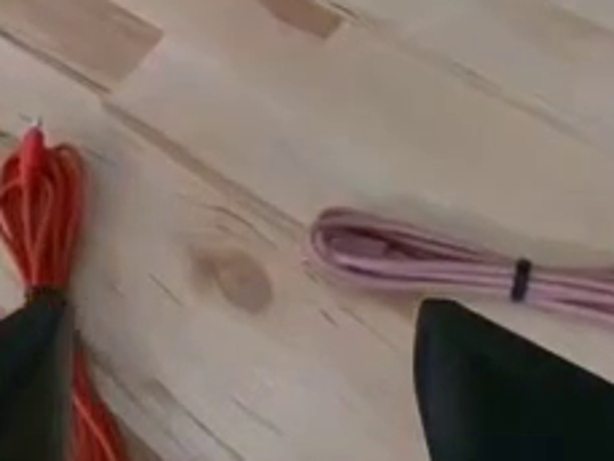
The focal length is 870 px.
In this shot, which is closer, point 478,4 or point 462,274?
point 462,274

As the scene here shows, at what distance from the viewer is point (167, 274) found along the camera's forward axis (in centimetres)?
32.5

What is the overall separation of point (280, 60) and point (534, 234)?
12.2 centimetres

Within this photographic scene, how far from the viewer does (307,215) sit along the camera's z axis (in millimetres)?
324

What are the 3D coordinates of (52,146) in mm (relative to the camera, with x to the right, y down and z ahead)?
(-109, -36, 359)

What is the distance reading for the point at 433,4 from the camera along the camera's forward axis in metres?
0.350

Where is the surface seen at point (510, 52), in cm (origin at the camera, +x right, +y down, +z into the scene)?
(7.4, -6.7, 33.4)

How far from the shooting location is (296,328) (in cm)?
30.7

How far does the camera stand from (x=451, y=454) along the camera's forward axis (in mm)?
98

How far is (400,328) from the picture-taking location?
0.300 m

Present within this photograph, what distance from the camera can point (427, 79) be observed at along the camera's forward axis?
0.337 m

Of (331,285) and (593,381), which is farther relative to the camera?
(331,285)

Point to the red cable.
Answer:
(92, 454)

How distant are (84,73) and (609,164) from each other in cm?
21.3

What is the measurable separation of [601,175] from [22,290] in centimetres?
21.6

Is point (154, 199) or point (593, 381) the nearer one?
point (593, 381)

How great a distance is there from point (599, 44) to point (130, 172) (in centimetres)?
18.3

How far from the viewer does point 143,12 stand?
37.9 centimetres
